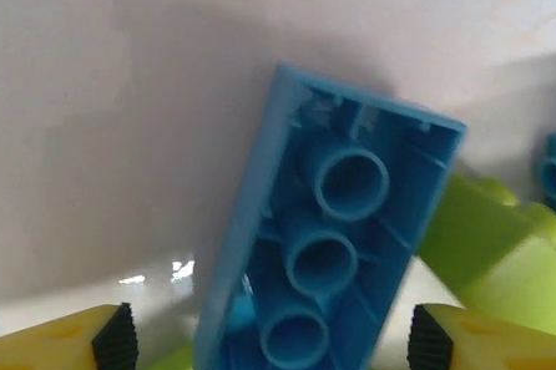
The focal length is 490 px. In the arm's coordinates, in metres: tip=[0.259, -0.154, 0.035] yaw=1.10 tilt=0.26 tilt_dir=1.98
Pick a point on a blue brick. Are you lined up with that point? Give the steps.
Blue brick: pixel (324, 259)
Where the gripper would land: (270, 328)
Gap right in the picture ≈ 0.010 m
Gap up in the picture ≈ 0.013 m
Picture right, in the arm's axes = (cos(yaw), sin(yaw)) = (cos(1.10), sin(1.10)) = (0.454, 0.891)
Picture up, in the arm's axes = (-sin(yaw), cos(yaw)) = (-0.891, 0.454)
Move = gap right * picture right + gap up * picture up = 0.010 * (0.454, 0.891) + 0.013 * (-0.891, 0.454) = (-0.007, 0.015) m
New position = tip + move = (0.259, -0.154) + (-0.007, 0.015) = (0.252, -0.139) m
Distance to move = sqrt((-0.007)^2 + 0.015^2) = 0.017 m
Lined up (within 0.02 m)? 0.017 < 0.02, so yes
